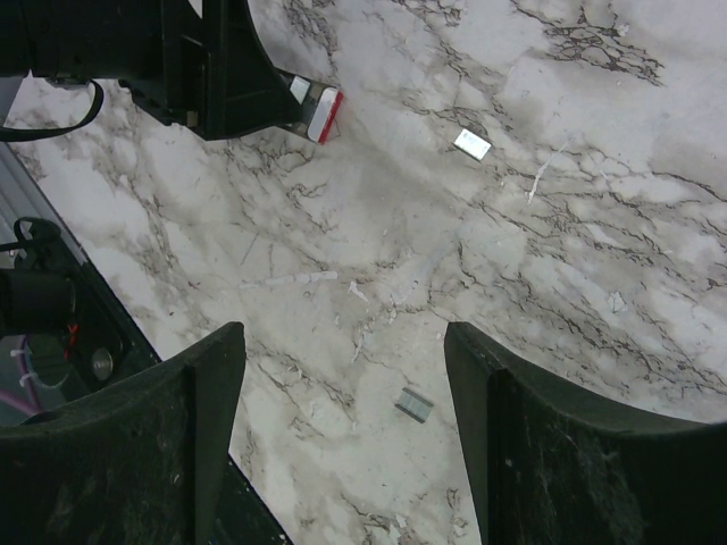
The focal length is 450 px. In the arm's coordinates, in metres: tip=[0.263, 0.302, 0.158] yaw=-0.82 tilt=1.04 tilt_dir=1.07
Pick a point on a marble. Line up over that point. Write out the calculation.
Marble: at (344, 246)
Where the gripper would land: (457, 319)
Offset right in the image ≈ -0.078 m
Offset up in the image ≈ 0.050 m
Image right, in the arm's axes = (cos(yaw), sin(yaw)) = (cos(-0.82), sin(-0.82)) = (0.682, -0.731)
Image up, in the arm's axes = (-sin(yaw), cos(yaw)) = (0.731, 0.682)
Move = offset right · image right + offset up · image up = -0.078 · (0.682, -0.731) + 0.050 · (0.731, 0.682) = (-0.017, 0.091) m
Target = tip + move = (0.263, 0.302) + (-0.017, 0.091) = (0.246, 0.393) m
Distance to move = √((-0.017)² + 0.091²) = 0.093 m
Lined up already (within 0.02 m)? 0.093 ≥ 0.02, so no
